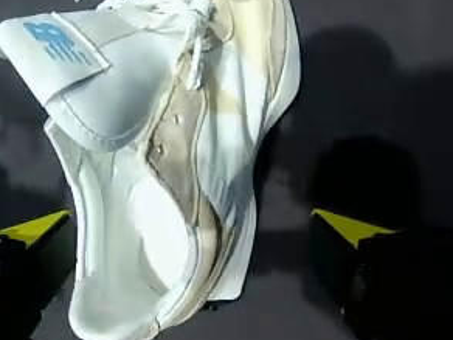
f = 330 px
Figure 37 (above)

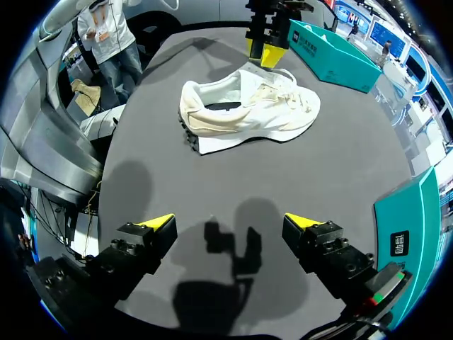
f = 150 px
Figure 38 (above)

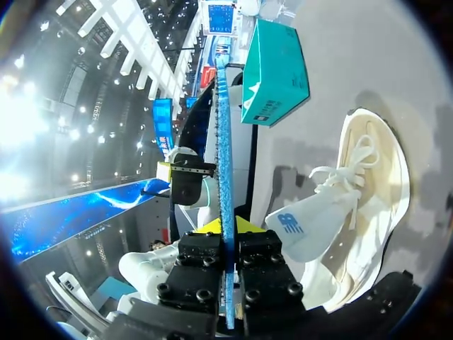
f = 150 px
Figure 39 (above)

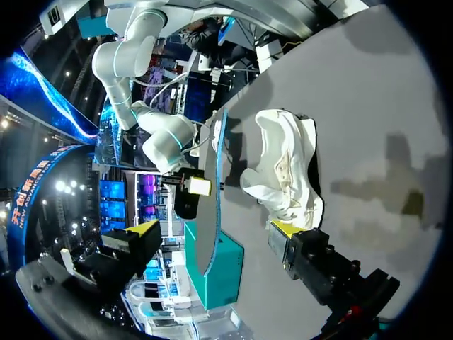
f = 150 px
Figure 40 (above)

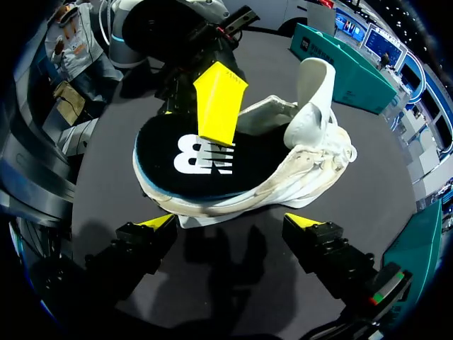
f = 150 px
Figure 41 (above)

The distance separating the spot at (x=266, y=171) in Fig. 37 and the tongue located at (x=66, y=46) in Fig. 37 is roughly 163 millimetres.
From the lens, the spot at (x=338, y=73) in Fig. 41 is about 273 millimetres away.
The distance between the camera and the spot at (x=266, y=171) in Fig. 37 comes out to 231 millimetres.
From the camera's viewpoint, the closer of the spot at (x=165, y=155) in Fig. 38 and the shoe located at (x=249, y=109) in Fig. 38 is the shoe located at (x=249, y=109) in Fig. 38.
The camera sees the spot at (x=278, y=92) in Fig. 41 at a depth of 299 millimetres.
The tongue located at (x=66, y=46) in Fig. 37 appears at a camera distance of 98 millimetres.
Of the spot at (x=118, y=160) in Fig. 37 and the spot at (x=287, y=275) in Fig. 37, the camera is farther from the spot at (x=287, y=275) in Fig. 37.
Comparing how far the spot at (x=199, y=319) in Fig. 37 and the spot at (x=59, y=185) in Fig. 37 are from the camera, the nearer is the spot at (x=199, y=319) in Fig. 37.
